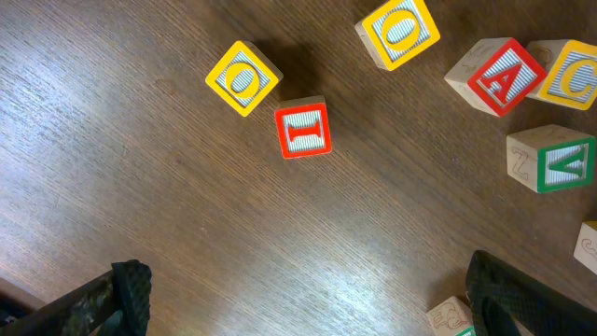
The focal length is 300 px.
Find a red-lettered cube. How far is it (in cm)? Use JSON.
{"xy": [301, 113], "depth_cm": 17.1}
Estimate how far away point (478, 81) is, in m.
0.160
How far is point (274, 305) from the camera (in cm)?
26.4
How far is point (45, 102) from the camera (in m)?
0.208
